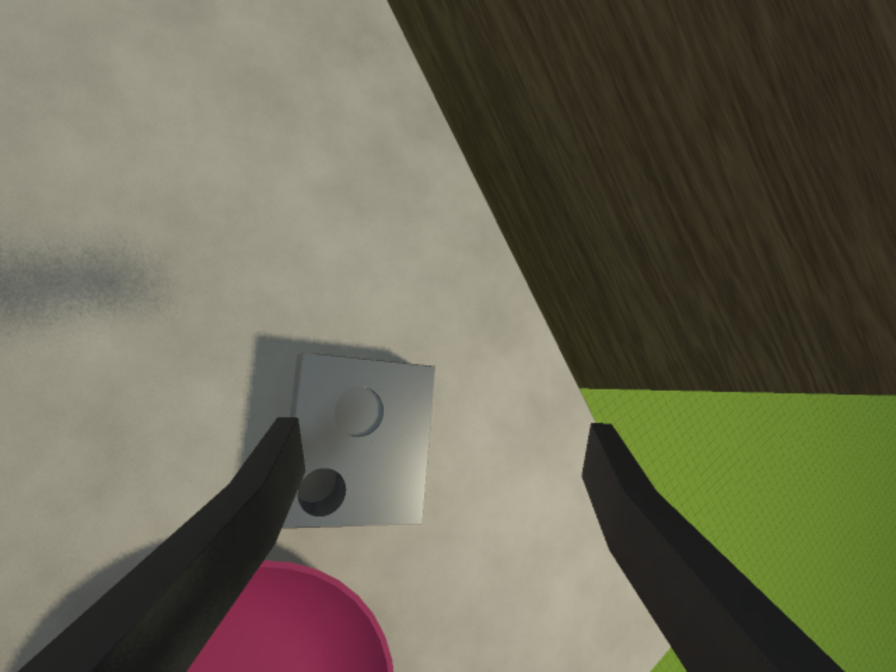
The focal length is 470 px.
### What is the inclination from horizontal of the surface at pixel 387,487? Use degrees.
0

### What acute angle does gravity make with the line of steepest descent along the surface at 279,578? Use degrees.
46

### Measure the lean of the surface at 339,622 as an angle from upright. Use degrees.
53

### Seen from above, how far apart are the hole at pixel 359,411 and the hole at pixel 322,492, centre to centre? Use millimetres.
43

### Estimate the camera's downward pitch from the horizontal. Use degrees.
66

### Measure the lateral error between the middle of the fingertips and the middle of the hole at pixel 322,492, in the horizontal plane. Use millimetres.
40

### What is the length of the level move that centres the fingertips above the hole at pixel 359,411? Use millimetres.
6

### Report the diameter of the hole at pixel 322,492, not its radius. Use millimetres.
24

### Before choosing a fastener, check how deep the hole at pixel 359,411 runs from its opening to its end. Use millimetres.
3

